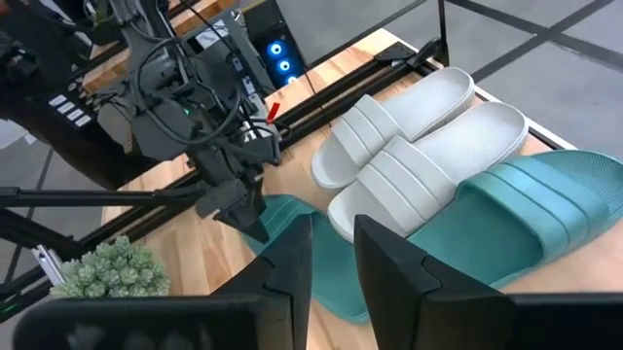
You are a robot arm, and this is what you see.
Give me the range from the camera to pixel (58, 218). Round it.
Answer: Its depth is about 232 cm.
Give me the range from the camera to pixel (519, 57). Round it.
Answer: Its depth is about 158 cm.
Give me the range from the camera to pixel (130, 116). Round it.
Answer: Its depth is about 32 cm.
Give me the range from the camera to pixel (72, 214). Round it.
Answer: Its depth is about 229 cm.
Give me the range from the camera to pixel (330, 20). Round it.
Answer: Its depth is about 251 cm.
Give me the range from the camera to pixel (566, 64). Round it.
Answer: Its depth is about 146 cm.
